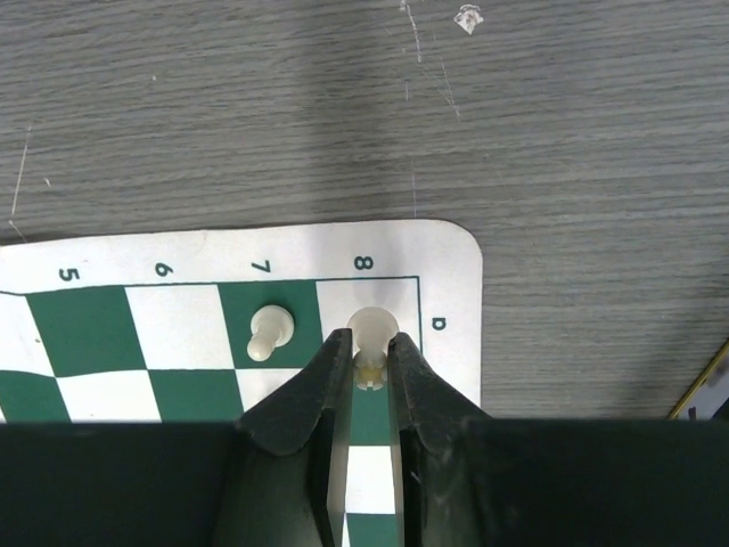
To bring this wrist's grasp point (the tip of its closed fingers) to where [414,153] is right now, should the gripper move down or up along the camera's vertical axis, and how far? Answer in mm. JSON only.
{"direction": "up", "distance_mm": 59}

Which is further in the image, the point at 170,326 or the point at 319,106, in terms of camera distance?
the point at 170,326

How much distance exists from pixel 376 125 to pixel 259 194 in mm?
46

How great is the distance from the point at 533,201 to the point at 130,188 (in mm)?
138

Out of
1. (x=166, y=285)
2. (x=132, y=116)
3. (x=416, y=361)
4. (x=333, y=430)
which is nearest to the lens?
(x=333, y=430)

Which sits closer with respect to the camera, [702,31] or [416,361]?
[416,361]

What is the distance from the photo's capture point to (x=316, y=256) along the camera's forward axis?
17.5 centimetres

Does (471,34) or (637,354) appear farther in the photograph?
(637,354)

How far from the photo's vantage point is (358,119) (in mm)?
158

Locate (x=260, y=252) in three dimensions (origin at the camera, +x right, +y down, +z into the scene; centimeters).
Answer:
(-3.7, -0.7, 17.7)

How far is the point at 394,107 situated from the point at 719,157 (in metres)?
0.102

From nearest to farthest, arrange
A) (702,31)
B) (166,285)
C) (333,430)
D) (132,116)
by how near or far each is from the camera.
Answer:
(333,430)
(702,31)
(132,116)
(166,285)

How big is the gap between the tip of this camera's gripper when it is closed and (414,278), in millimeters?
35

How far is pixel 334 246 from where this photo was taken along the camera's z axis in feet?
0.568

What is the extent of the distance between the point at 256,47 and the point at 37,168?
0.298 ft

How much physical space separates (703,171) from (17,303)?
250mm

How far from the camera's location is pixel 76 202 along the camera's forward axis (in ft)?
0.585

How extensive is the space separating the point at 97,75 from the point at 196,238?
60mm

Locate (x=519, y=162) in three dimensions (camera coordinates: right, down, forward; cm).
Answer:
(5.0, -3.6, 15.7)

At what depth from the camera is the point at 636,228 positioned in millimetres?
160

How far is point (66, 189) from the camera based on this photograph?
177 mm

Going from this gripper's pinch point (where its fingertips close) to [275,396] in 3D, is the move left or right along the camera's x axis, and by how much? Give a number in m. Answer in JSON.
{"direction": "left", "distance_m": 0.018}

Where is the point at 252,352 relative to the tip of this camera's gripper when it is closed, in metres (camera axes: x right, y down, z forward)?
(-0.038, 0.006, 0.016)

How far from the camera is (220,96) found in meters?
0.160

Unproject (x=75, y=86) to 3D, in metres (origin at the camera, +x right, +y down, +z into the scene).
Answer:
(-0.095, -0.062, 0.164)

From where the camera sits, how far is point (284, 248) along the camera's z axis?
175 millimetres

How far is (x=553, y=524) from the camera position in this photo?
29 millimetres
